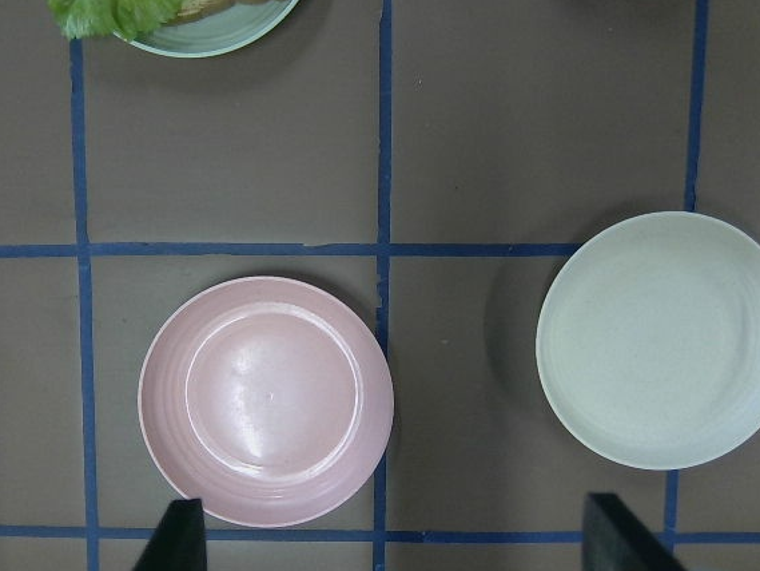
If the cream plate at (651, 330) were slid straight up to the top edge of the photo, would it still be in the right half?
Yes
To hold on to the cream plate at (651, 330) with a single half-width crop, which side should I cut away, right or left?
Left
